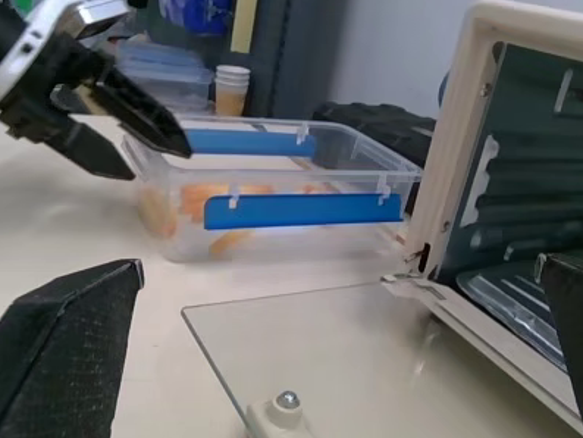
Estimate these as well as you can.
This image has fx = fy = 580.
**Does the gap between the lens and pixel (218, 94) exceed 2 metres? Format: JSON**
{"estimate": false}

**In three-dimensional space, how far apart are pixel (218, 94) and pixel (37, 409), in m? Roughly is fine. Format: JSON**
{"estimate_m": 0.98}

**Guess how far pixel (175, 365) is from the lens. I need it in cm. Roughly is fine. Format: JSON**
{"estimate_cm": 31}

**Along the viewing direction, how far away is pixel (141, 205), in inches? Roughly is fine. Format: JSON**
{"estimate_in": 17}

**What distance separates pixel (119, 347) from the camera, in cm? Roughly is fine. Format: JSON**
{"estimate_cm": 9}

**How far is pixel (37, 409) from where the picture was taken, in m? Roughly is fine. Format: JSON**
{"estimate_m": 0.07}

